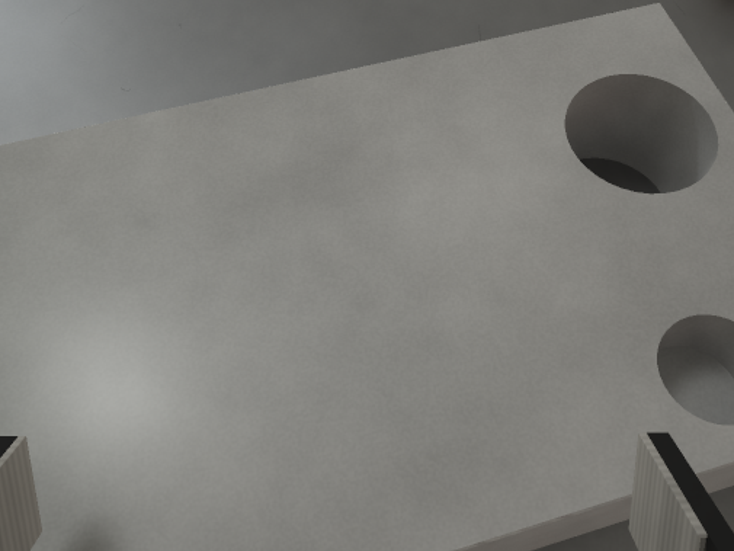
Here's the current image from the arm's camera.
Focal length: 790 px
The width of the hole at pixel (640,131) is 4 centimeters.
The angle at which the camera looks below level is 62 degrees.
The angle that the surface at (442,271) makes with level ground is 0 degrees.
